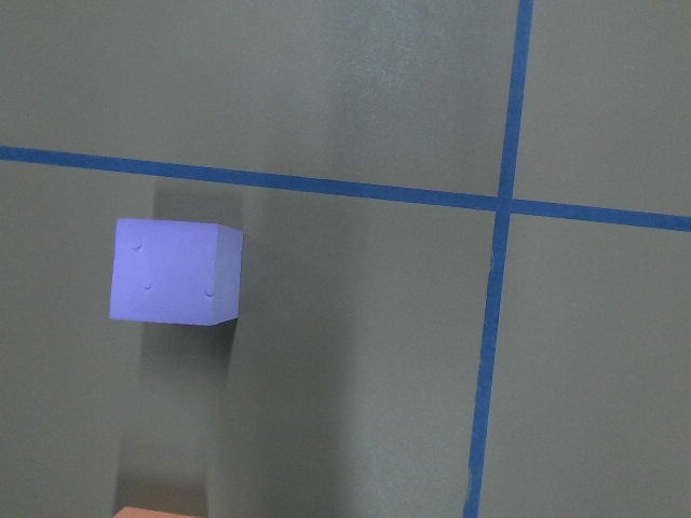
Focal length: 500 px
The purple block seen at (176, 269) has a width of 3.1 inches.
